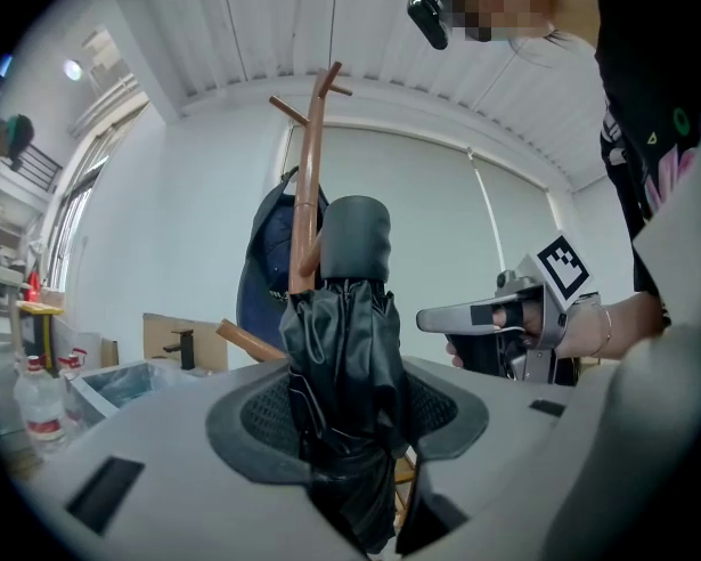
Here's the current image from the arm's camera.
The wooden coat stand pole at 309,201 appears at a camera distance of 22 cm.
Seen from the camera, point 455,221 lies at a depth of 126 cm.
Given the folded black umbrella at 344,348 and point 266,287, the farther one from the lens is point 266,287.
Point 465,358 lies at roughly 17 cm from the camera.
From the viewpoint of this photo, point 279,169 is 107 cm away.
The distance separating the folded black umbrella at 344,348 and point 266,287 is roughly 21 cm.
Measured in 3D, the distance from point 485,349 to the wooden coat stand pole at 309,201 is 29 cm.
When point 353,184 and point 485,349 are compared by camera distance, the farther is point 353,184.
